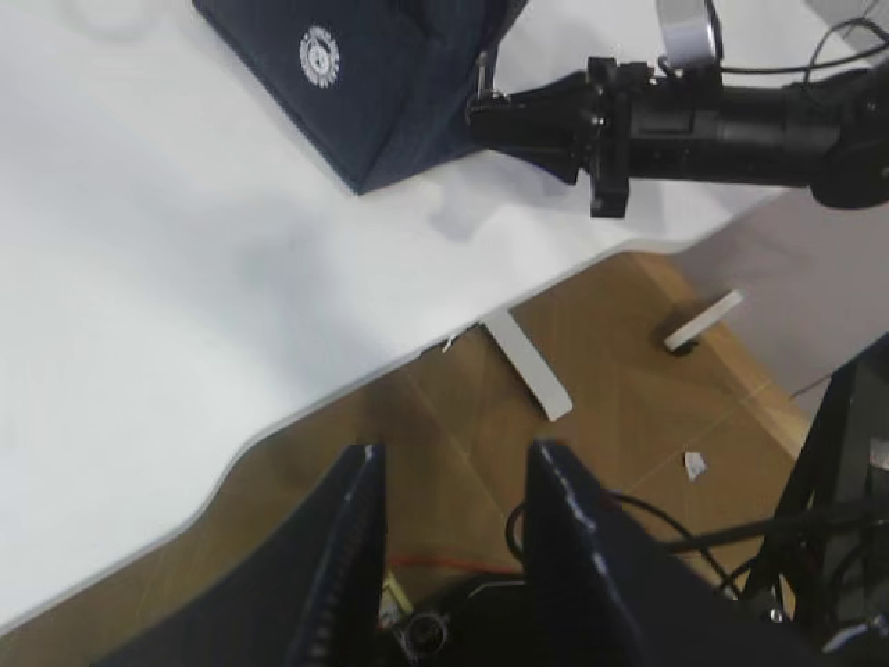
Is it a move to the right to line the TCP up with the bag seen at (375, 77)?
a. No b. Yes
a.

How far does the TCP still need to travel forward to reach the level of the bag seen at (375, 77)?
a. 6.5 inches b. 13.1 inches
b.

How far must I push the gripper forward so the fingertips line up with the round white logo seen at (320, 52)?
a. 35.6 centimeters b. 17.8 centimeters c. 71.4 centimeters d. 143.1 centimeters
a.

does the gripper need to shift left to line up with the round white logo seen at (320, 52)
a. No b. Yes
b.

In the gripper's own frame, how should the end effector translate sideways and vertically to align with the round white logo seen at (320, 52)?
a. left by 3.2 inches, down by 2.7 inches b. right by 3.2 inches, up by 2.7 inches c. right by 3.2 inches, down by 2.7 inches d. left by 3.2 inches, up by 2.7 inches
d.

